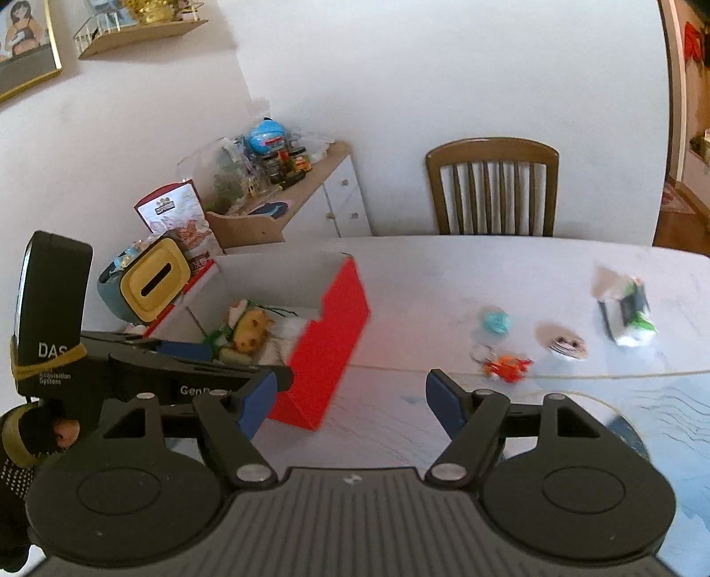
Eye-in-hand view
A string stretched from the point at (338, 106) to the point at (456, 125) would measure 0.434 metres.
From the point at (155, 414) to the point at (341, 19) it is 1.247 metres.
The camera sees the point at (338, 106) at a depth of 1.090 metres.
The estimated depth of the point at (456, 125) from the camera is 1.009 metres.
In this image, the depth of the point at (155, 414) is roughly 0.071 metres.
